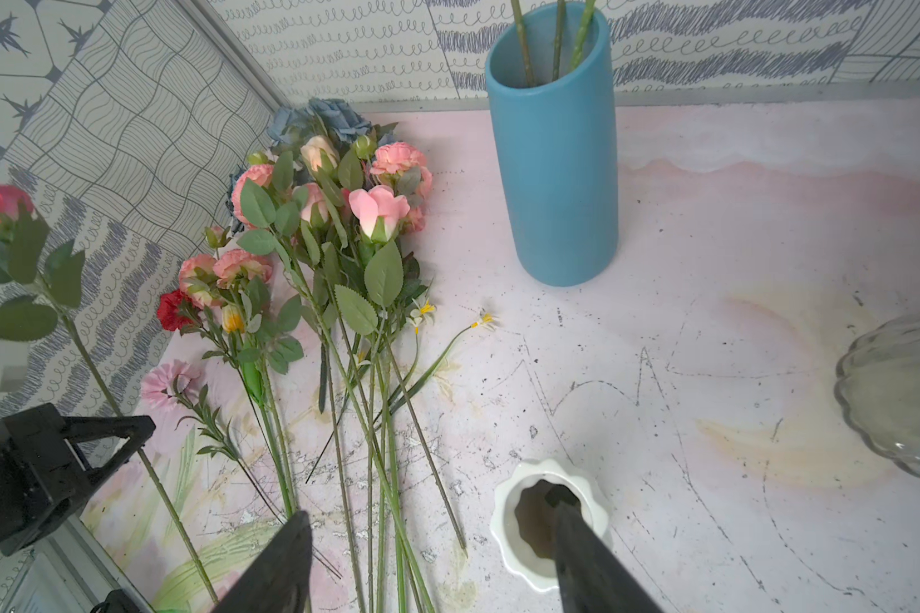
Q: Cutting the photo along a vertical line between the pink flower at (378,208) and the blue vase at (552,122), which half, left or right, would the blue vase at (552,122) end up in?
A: right
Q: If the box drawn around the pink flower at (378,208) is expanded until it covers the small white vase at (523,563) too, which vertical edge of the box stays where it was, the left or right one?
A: left
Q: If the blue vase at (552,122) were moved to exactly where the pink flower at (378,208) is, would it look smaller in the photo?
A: yes
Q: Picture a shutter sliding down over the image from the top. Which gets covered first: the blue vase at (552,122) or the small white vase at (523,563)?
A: the blue vase
